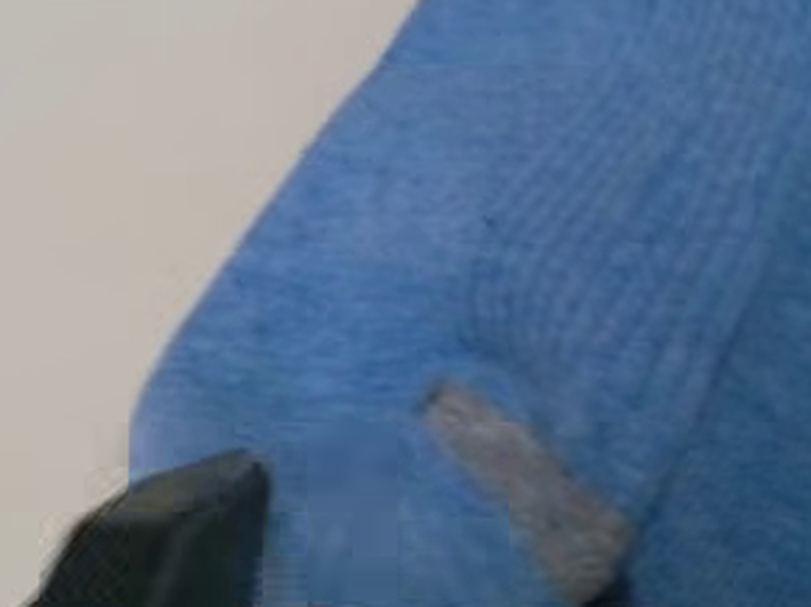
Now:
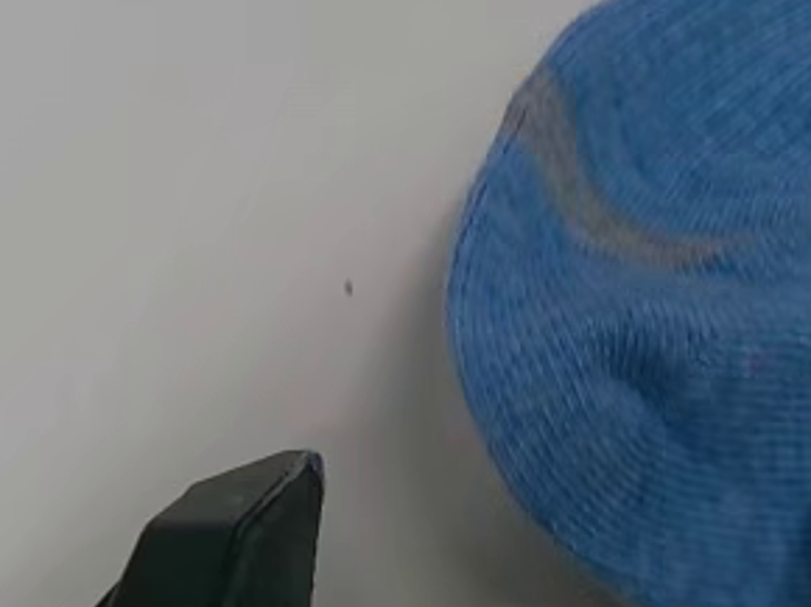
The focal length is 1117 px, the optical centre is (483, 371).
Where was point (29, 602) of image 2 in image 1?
out of view
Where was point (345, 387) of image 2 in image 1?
out of view
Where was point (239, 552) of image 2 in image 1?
on the gripper
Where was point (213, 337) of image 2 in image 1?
out of view
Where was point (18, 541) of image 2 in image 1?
out of view
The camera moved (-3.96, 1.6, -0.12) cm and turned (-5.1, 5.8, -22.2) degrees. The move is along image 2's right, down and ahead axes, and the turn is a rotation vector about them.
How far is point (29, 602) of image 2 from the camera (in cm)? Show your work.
Match in image 1: out of view, so can't triangulate
Depth ~ 10.3 cm
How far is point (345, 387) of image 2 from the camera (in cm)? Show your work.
Match in image 1: out of view, so can't triangulate
Depth ~ 11.6 cm
